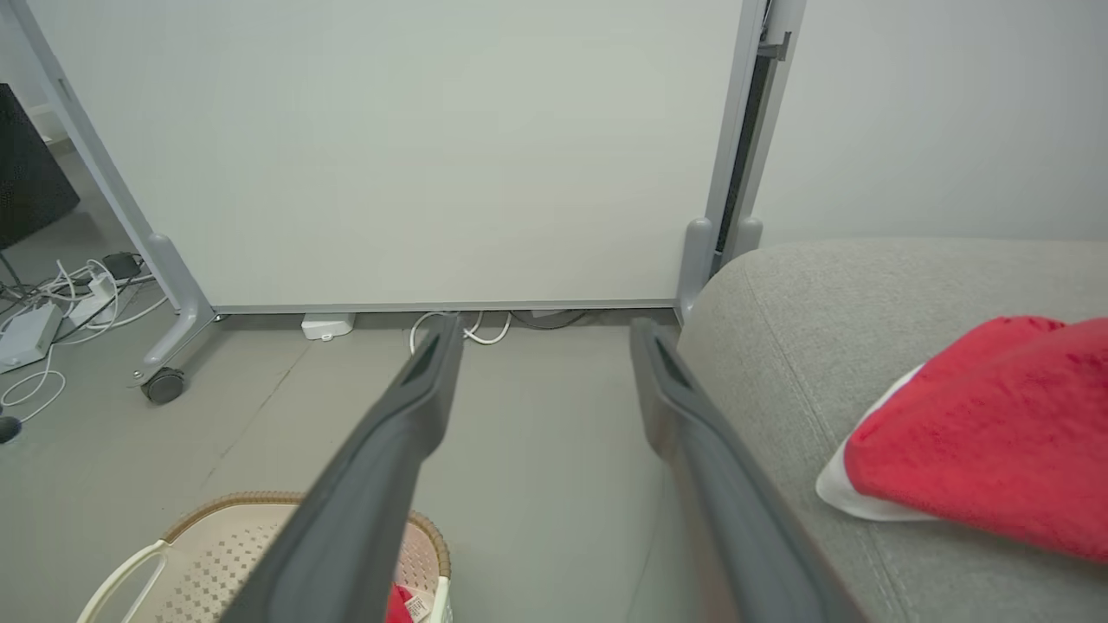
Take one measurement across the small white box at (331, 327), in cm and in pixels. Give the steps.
Real size ~ 9.8 cm
Opposite edges: (302, 327), (352, 327)
Size in pixels = 352 - 302 = 50 px
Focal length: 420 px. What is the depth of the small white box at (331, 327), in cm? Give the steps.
Depth = focal length * real size / size in pixels = 420 * 9.8 / 50 = 82.3 cm
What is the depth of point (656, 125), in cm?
59.7
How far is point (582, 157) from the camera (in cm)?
62.9
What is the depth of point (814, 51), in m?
0.530
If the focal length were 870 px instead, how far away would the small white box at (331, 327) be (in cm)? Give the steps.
Depth = focal length * real size / size in pixels = 870 * 9.8 / 50 = 170.5 cm
